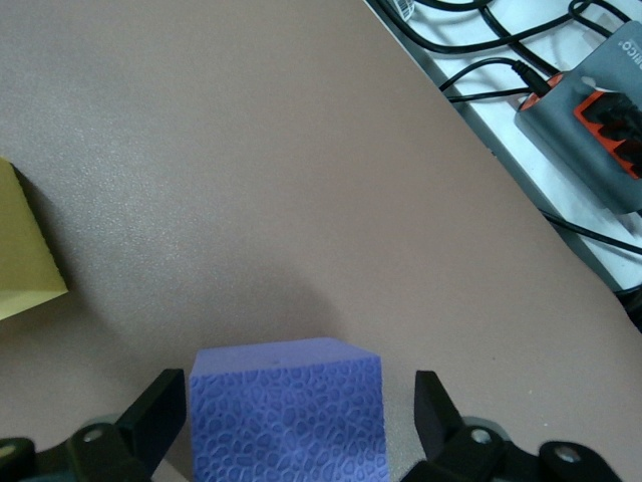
[request] Tapping the purple block near (286, 411) on its right side as the camera sees it: will that move the purple block near (286, 411) away from the yellow block near (30, 276)?
[reply] no
[request] So that the arms' paths don't cross, which object should the right-hand arm in the image handle, the yellow block near (30, 276) or the purple block near (286, 411)?
[reply] the purple block
